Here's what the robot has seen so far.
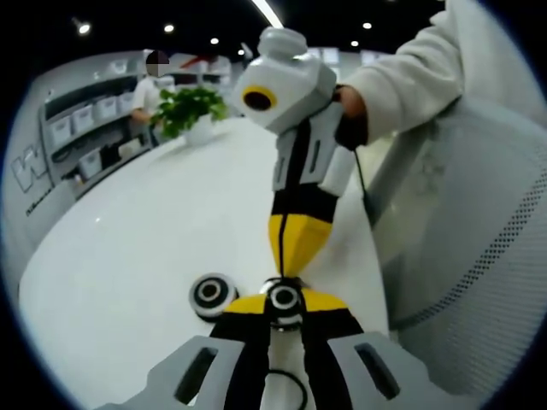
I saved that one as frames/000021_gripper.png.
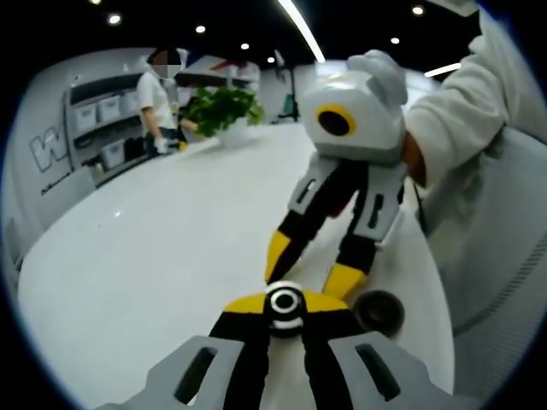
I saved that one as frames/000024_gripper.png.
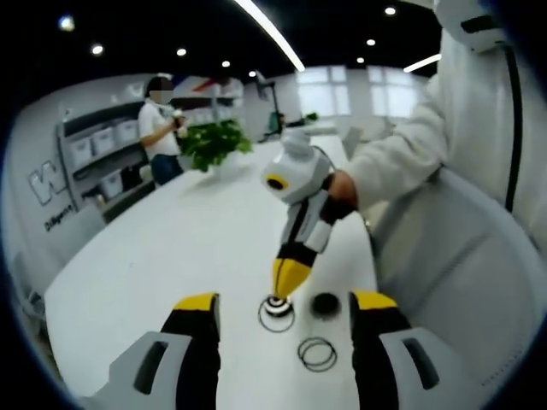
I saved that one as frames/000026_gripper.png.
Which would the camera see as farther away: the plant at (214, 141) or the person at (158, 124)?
The person.
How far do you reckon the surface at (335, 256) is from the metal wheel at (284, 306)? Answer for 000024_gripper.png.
Approximately 8.5cm.
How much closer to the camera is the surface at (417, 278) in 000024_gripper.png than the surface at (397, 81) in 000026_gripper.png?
326.0cm.
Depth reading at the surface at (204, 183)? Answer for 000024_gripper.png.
Approximately 39.2cm.
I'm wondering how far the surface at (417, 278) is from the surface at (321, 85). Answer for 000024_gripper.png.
Approximately 19.2cm.
